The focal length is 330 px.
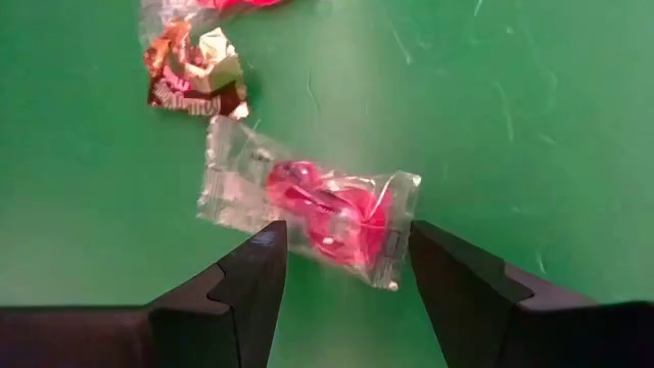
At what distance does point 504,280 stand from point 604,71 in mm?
89

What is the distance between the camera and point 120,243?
0.418 feet

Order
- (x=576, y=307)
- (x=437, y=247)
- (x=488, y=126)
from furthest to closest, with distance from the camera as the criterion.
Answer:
(x=488, y=126)
(x=437, y=247)
(x=576, y=307)

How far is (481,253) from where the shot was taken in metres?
0.082

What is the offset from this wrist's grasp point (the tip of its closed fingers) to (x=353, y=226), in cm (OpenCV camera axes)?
(-0.2, -0.5, 0.0)

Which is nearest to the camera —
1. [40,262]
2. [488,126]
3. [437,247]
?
[437,247]

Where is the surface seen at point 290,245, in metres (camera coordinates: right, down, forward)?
(-0.012, 0.021, 0.113)

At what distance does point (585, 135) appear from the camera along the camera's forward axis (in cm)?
10.6

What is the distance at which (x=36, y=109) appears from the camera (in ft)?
0.471

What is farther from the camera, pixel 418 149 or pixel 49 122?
pixel 49 122

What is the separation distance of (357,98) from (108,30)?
114mm

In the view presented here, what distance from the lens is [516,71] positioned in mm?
113

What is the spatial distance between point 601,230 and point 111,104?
183 millimetres

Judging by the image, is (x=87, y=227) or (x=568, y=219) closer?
(x=568, y=219)

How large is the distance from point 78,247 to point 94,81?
0.070 meters

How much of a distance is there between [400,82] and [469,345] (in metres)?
0.085

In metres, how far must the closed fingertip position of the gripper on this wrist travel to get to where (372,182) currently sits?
0.020

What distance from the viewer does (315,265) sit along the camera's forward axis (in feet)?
0.373

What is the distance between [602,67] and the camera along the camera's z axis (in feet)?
0.356

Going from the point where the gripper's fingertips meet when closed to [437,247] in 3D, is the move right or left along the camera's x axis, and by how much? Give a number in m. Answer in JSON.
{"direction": "right", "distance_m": 0.019}

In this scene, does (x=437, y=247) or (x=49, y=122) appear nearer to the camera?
(x=437, y=247)

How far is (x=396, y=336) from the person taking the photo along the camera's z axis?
10.6cm

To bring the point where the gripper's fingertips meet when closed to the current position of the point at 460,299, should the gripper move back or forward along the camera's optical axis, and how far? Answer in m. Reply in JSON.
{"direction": "back", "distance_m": 0.032}

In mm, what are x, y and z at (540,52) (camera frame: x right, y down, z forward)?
(73, -45, 112)

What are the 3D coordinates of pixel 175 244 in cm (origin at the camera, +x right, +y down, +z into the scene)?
(-5.6, 2.3, 12.4)

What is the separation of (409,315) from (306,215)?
4.6cm

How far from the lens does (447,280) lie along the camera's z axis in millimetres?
83
